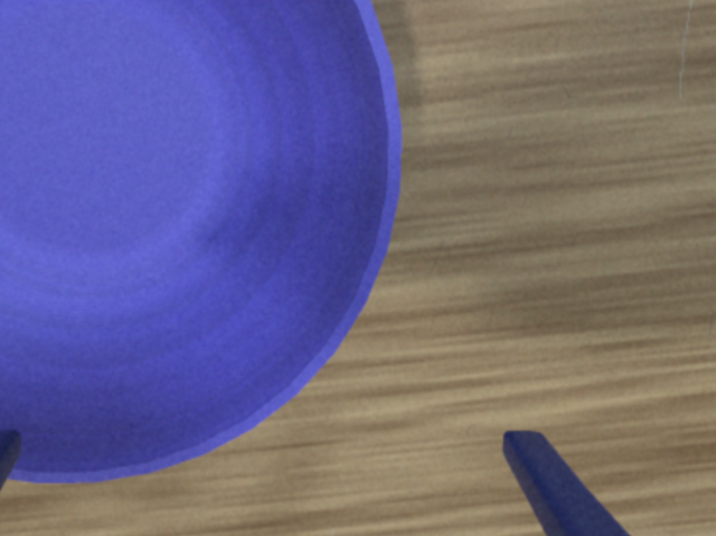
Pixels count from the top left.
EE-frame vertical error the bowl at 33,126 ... Up 39 millimetres.
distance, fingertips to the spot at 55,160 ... 117 millimetres.
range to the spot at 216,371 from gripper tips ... 81 millimetres.
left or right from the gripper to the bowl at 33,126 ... Left.
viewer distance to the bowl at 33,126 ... 207 millimetres.
